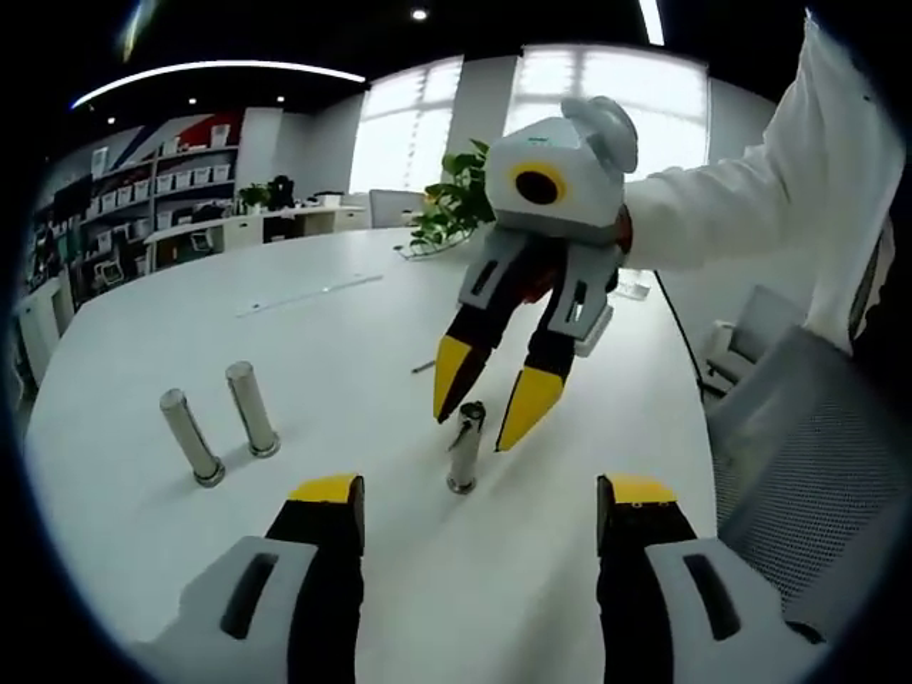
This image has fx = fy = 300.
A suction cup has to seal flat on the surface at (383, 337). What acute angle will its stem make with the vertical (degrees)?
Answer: 0°
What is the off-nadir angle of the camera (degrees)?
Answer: 63°
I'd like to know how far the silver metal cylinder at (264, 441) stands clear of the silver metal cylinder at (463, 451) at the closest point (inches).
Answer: 4.7 inches
